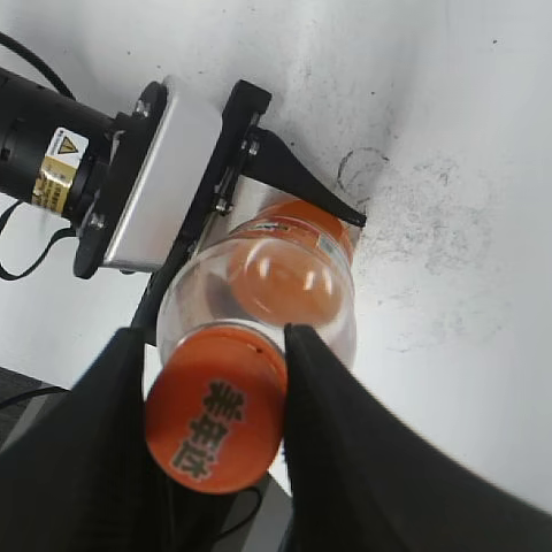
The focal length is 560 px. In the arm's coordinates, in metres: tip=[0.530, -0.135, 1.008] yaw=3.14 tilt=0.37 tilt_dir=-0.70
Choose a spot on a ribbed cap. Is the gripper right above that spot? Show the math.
Ribbed cap: pixel (216, 428)
Spot straight below the gripper: (216, 372)
Offset right in the image: about 0.005 m
Offset up in the image: about -0.004 m
Image right, in the arm's axes = (cos(yaw), sin(yaw)) = (cos(3.14), sin(3.14)) = (-1.000, 0.002)
Image up, in the arm's axes = (-sin(yaw), cos(yaw)) = (-0.002, -1.000)
Move = offset right * image right + offset up * image up = 0.005 * (-1.000, 0.002) + (-0.004) * (-0.002, -1.000) = (-0.005, 0.004) m
New position = tip + move = (0.530, -0.135) + (-0.005, 0.004) = (0.525, -0.131) m
Distance to move = sqrt((-0.005)^2 + 0.004^2) = 0.006 m
Lined up (within 0.02 m)? 0.006 < 0.02, so yes
